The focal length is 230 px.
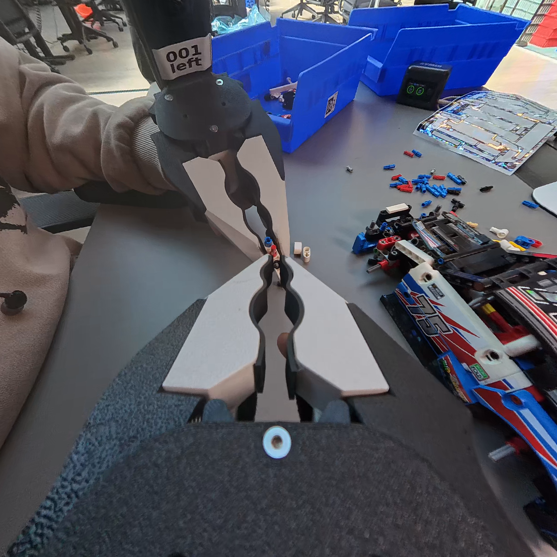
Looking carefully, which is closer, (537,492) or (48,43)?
(537,492)

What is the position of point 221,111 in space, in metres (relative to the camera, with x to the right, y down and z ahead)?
(-0.043, -0.126, 0.176)

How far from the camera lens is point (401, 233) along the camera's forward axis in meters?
0.238

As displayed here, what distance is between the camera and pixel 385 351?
0.244 ft

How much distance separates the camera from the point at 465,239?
199 mm

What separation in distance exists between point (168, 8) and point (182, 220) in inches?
7.34

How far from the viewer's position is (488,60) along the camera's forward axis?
0.489 m

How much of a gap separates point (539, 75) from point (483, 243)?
14.438 feet

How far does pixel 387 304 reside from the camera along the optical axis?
21.5cm

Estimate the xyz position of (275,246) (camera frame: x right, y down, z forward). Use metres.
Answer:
(-0.002, -0.022, 0.162)

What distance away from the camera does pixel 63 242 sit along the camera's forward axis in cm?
26.4

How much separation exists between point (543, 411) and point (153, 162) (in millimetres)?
351

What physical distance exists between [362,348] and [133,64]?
420.8 centimetres

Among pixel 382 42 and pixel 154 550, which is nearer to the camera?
pixel 154 550

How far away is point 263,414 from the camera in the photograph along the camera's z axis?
0.170 metres

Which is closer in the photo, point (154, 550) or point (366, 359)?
point (154, 550)

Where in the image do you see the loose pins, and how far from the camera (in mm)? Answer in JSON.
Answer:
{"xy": [428, 184], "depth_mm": 320}

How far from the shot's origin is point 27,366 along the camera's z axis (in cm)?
17.6
